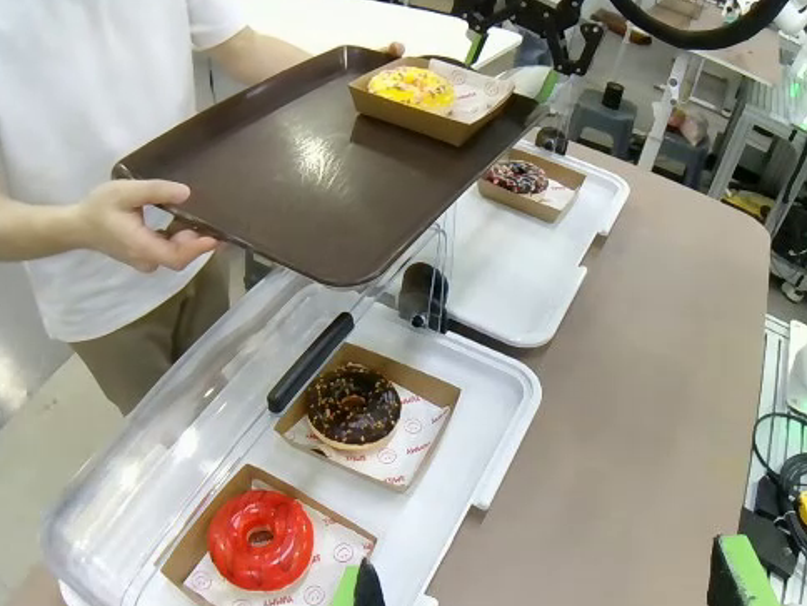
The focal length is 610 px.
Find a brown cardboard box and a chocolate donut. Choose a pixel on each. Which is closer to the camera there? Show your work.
Brown cardboard box: at (569, 177), depth ≈ 93.9 cm
Chocolate donut: at (354, 406), depth ≈ 57.1 cm
Depths: 57.1 < 93.9
Closer: chocolate donut
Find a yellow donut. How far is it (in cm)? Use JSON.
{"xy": [414, 85], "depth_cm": 57.7}
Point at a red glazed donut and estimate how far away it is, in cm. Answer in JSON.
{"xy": [262, 536], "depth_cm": 48.5}
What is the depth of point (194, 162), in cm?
50.1
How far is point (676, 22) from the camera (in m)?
2.014
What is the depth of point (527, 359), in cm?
69.8
